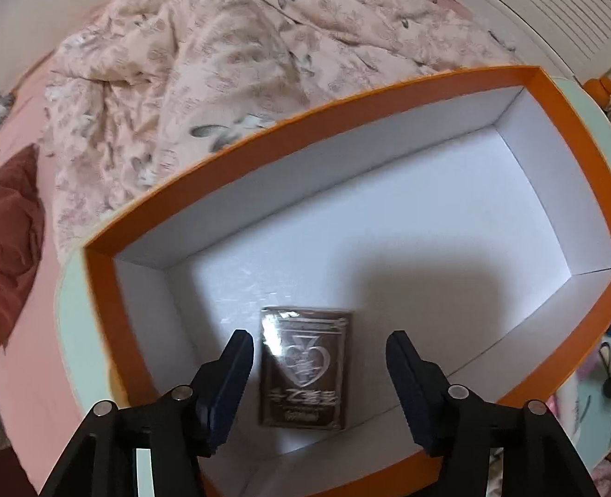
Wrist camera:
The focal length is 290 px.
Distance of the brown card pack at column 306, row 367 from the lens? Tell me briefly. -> Its depth is about 5.0 inches.
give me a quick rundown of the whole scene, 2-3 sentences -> A tray with an orange-brown rim and a pale interior holds one small dark brown pack with a silvery heart-like emblem and lettering on its front. Two black gripper fingers reach in from the bottom edge, on either side of the pack. Crumpled floral fabric lies behind the tray, with pink fabric at the left.
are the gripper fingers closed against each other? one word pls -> No
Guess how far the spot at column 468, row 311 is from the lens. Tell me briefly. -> The camera is 5.3 inches from the spot at column 468, row 311.
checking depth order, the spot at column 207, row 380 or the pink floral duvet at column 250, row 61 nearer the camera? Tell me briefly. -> That would be the spot at column 207, row 380.
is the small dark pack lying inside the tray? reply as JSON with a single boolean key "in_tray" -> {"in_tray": true}
